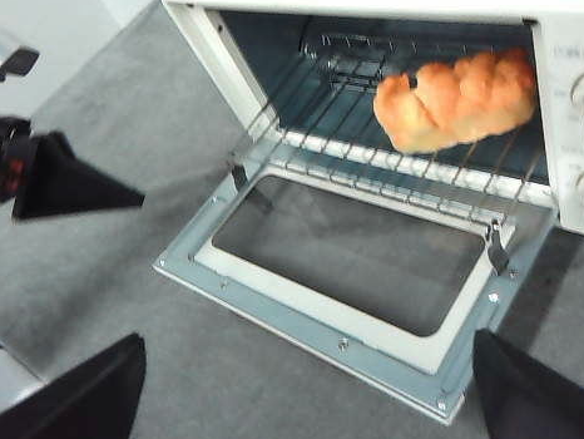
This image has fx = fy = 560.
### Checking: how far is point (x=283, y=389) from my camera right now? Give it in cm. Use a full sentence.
In this image, the depth of point (x=283, y=389) is roughly 42.8 centimeters.

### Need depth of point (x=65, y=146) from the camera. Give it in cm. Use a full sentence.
Point (x=65, y=146) has a depth from the camera of 44.4 centimeters.

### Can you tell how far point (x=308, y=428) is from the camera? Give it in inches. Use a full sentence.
From the viewpoint of this photo, point (x=308, y=428) is 15.8 inches away.

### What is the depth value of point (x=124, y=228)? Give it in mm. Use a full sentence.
Looking through the camera, point (x=124, y=228) is about 617 millimeters away.

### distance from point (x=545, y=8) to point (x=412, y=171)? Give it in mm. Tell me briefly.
Straight-line distance, point (x=545, y=8) to point (x=412, y=171): 202 millimeters.

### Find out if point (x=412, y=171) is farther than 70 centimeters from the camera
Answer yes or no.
No

